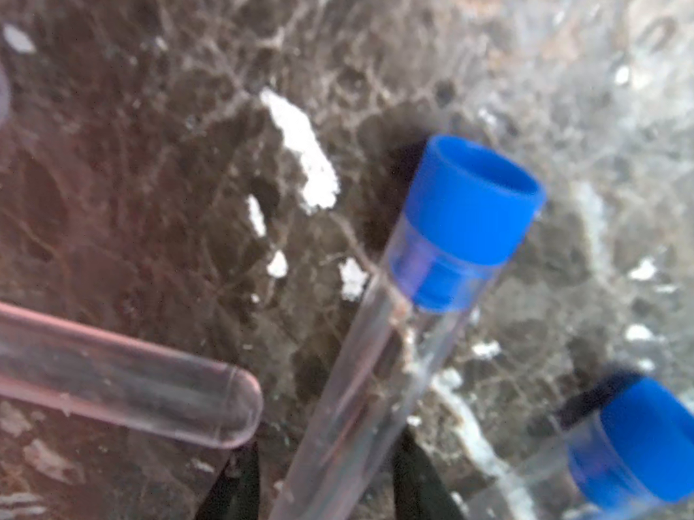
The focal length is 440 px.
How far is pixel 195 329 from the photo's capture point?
85 mm

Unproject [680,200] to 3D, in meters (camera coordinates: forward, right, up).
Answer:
(0.066, 0.048, 0.008)

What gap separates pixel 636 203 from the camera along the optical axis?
6.7 cm

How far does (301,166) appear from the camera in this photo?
6.6cm

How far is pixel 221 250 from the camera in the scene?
0.247 feet

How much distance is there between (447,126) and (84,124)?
0.181ft

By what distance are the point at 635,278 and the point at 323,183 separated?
0.05m

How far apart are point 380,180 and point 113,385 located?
68mm

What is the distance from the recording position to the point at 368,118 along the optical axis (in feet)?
0.20

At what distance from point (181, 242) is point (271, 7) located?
0.04 metres

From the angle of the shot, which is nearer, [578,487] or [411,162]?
[411,162]

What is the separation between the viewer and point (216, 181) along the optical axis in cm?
6.8

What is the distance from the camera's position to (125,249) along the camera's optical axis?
7.6cm

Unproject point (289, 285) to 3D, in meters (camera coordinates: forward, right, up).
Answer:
(0.078, -0.011, -0.004)

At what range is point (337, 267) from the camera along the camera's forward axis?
0.08 meters

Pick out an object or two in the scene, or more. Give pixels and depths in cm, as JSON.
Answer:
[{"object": "capped tube", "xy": [357, 377], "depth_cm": 8.5}, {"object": "table", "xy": [145, 39], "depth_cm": 5.7}]
